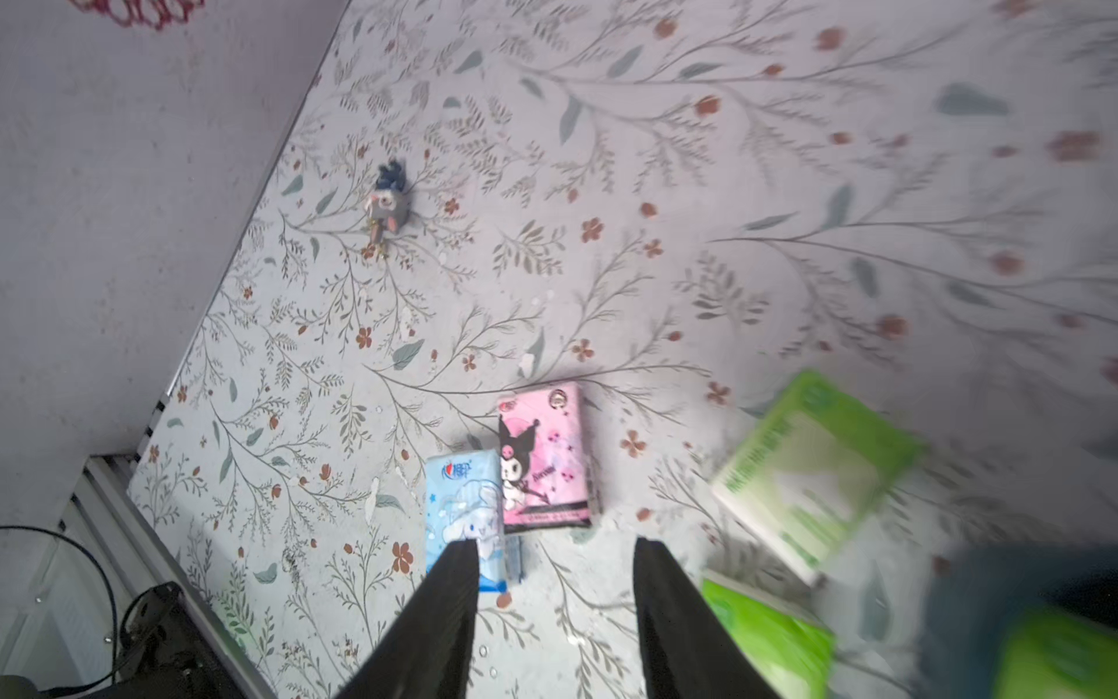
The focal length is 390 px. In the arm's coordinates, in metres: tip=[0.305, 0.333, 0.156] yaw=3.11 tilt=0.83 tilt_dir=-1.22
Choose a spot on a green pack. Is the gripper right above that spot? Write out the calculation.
Green pack: pixel (782, 639)
Going straight down, the gripper lands at: (650, 510)
Gap right in the picture ≈ 0.056 m
Gap up in the picture ≈ -0.042 m
Picture right, in the arm's axes = (cos(yaw), sin(yaw)) = (cos(3.11), sin(3.11)) = (-1.000, 0.032)
Picture up, in the arm's axes = (-sin(yaw), cos(yaw)) = (-0.032, -1.000)
Move = gap right × picture right + gap up × picture up = 0.056 × (-1.000, 0.032) + (-0.042) × (-0.032, -1.000) = (-0.055, 0.044) m
Target = tip + move = (0.305, 0.333) + (-0.055, 0.044) = (0.250, 0.377) m
Length of the move = √((-0.055)² + 0.044²) = 0.070 m
Lined up (within 0.02 m)? 0.070 ≥ 0.02, so no
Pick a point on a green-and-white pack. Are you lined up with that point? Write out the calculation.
Green-and-white pack: pixel (801, 482)
Going straight down, the gripper lands at: (650, 510)
Gap right in the picture ≈ 0.072 m
Gap up in the picture ≈ 0.016 m
Picture right, in the arm's axes = (cos(yaw), sin(yaw)) = (cos(3.11), sin(3.11)) = (-1.000, 0.032)
Picture up, in the arm's axes = (-sin(yaw), cos(yaw)) = (-0.032, -1.000)
Move = gap right × picture right + gap up × picture up = 0.072 × (-1.000, 0.032) + 0.016 × (-0.032, -1.000) = (-0.073, -0.014) m
Target = tip + move = (0.305, 0.333) + (-0.073, -0.014) = (0.232, 0.319) m
Length of the move = √((-0.073)² + (-0.014)²) = 0.074 m
Lined up (within 0.02 m)? 0.074 ≥ 0.02, so no
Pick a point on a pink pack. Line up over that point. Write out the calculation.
Pink pack: pixel (541, 428)
Going straight down, the gripper lands at: (650, 510)
Gap right in the picture ≈ -0.053 m
Gap up in the picture ≈ 0.041 m
Picture right, in the arm's axes = (cos(yaw), sin(yaw)) = (cos(3.11), sin(3.11)) = (-1.000, 0.032)
Picture up, in the arm's axes = (-sin(yaw), cos(yaw)) = (-0.032, -1.000)
Move = gap right × picture right + gap up × picture up = -0.053 × (-1.000, 0.032) + 0.041 × (-0.032, -1.000) = (0.052, -0.043) m
Target = tip + move = (0.305, 0.333) + (0.052, -0.043) = (0.357, 0.290) m
Length of the move = √(0.052² + (-0.043)²) = 0.067 m
Lined up to begin with (within 0.02 m)? 0.067 ≥ 0.02, so no
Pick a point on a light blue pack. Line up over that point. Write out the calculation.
Light blue pack: pixel (463, 476)
Going straight down, the gripper lands at: (650, 510)
Gap right in the picture ≈ -0.106 m
Gap up in the picture ≈ 0.016 m
Picture right, in the arm's axes = (cos(yaw), sin(yaw)) = (cos(3.11), sin(3.11)) = (-1.000, 0.032)
Picture up, in the arm's axes = (-sin(yaw), cos(yaw)) = (-0.032, -1.000)
Move = gap right × picture right + gap up × picture up = -0.106 × (-1.000, 0.032) + 0.016 × (-0.032, -1.000) = (0.105, -0.019) m
Target = tip + move = (0.305, 0.333) + (0.105, -0.019) = (0.410, 0.314) m
Length of the move = √(0.105² + (-0.019)²) = 0.107 m
Lined up to begin with (within 0.02 m)? 0.107 ≥ 0.02, so no
